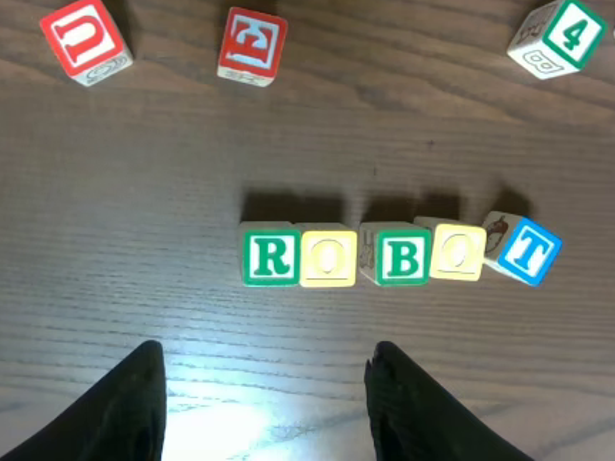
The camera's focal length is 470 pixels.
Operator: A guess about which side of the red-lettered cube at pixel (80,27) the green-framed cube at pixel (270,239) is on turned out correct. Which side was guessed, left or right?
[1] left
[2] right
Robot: [2]
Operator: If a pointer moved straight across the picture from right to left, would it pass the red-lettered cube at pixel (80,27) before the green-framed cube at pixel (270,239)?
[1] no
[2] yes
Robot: [1]
